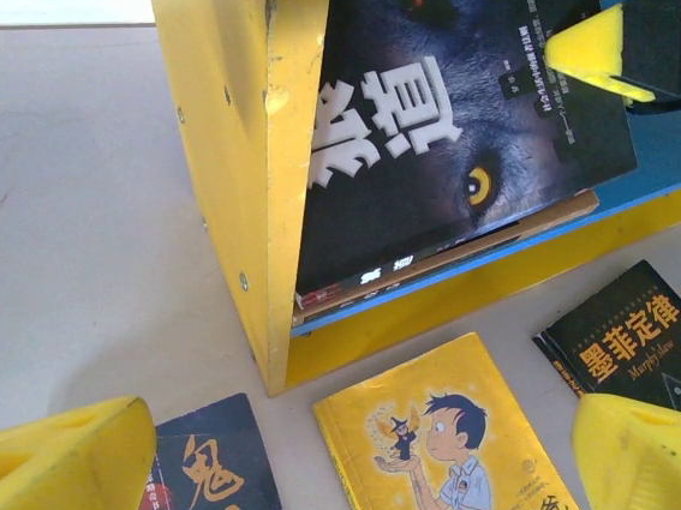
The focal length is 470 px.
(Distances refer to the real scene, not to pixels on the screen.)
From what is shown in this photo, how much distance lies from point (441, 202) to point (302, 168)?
13.0 cm

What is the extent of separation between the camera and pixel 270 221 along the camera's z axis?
0.477 feet

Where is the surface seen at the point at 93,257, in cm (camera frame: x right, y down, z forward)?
(-20.6, 0.2, 39.7)

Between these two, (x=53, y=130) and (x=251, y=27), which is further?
(x=53, y=130)

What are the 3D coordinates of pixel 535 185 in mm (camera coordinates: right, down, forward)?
(106, -38, 254)

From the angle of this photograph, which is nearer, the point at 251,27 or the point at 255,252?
the point at 251,27

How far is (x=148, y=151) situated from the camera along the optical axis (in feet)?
1.489

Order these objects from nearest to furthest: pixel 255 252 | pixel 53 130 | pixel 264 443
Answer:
pixel 255 252, pixel 264 443, pixel 53 130

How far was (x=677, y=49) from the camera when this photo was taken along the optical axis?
8.93 inches

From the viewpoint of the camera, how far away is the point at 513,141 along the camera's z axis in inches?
9.92

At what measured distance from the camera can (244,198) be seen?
0.174 metres

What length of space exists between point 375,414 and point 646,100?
268 mm

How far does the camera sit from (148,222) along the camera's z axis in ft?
1.373

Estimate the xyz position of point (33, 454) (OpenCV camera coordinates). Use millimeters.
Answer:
(-46, 30, 72)

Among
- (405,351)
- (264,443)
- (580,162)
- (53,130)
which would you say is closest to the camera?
(580,162)

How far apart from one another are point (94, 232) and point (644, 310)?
492mm

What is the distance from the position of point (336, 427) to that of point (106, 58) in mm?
448

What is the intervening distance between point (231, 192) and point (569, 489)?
0.338 metres

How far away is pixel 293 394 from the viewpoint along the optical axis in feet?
1.197

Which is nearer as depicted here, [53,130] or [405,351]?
[405,351]

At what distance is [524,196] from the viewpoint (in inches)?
9.93

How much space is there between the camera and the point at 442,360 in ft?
1.224

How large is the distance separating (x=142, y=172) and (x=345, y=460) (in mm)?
310
